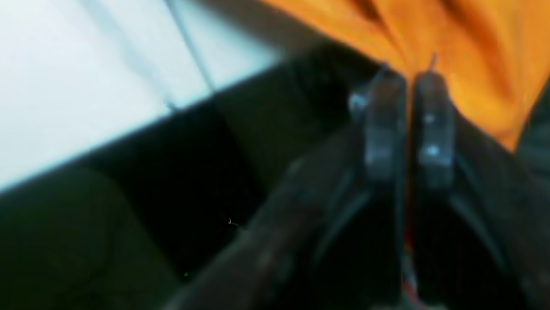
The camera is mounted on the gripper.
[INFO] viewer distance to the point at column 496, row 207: 7.3 centimeters.
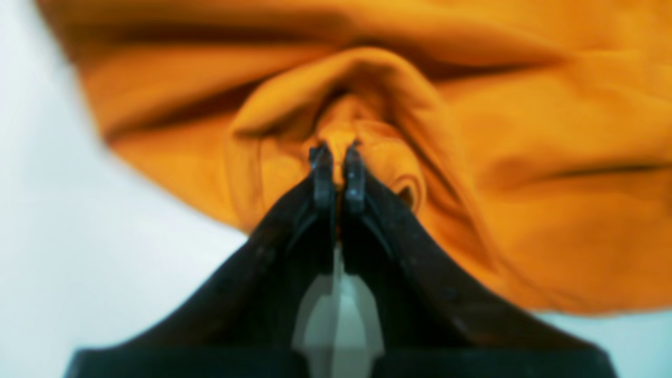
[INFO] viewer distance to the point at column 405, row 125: 12.7 centimeters.
